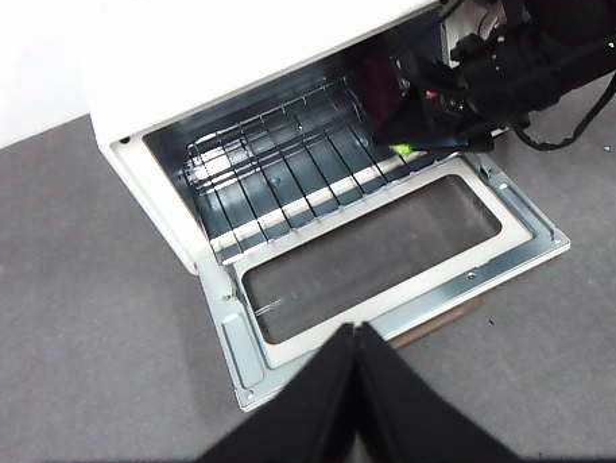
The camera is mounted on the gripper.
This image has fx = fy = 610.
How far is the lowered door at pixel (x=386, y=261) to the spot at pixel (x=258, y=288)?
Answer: That's roughly 0.125 metres.
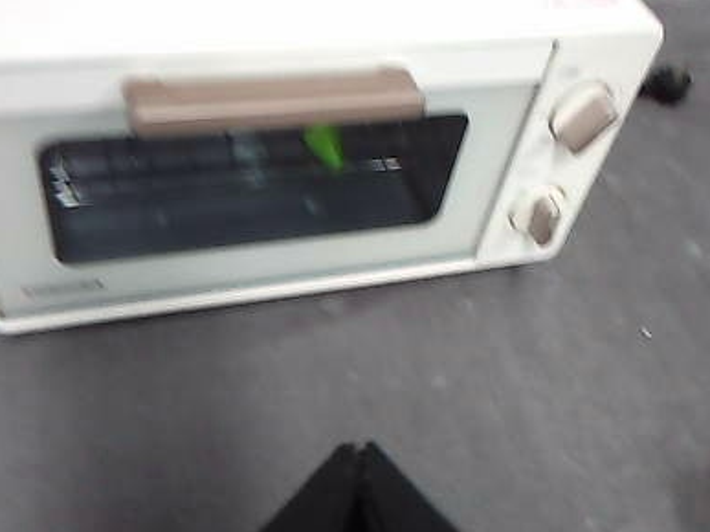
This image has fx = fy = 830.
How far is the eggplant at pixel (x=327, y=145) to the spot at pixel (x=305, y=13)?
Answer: That's roughly 0.080 metres.
